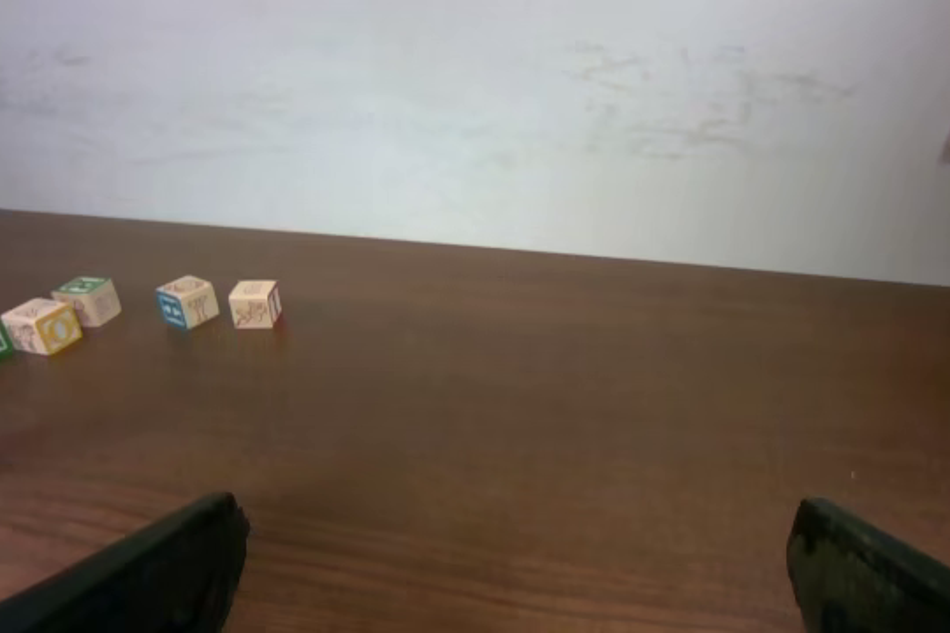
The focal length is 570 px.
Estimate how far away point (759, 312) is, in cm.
52.3
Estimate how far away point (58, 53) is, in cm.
58.6
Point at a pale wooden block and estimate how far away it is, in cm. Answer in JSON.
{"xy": [87, 292], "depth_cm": 45.1}
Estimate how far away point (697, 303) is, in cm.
53.3
